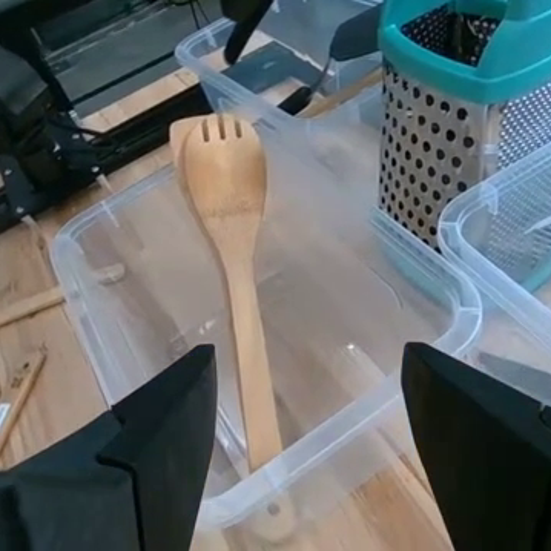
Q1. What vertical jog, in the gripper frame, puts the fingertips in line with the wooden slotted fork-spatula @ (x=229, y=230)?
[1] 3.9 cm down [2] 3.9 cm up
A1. 1

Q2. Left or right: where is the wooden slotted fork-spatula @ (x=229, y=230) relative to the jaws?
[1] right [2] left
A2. 2

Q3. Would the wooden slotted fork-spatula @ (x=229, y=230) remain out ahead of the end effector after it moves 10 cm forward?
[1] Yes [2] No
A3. 1

